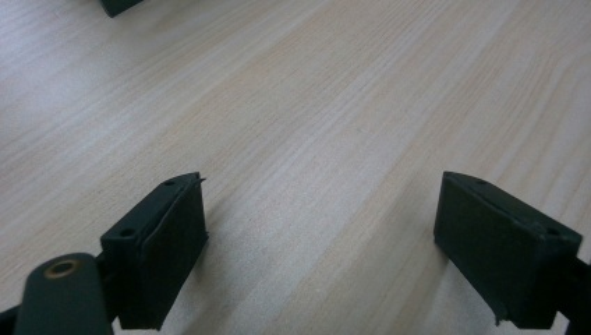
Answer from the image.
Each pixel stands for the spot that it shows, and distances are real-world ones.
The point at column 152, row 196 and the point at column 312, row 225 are 2.1 in apart.
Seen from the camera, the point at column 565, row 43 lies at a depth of 6.0 in.
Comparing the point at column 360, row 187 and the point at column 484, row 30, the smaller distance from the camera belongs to the point at column 360, row 187.
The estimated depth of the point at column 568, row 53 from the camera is 5.8 in.
